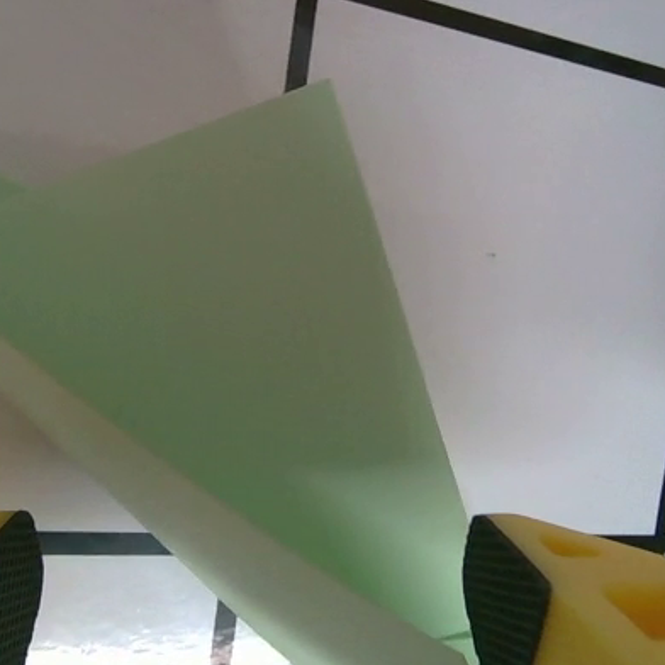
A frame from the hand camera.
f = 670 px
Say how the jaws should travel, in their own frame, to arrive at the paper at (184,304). 0.011 metres left, 0.021 metres up, 0.032 metres forward
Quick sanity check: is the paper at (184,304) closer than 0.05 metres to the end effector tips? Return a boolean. true
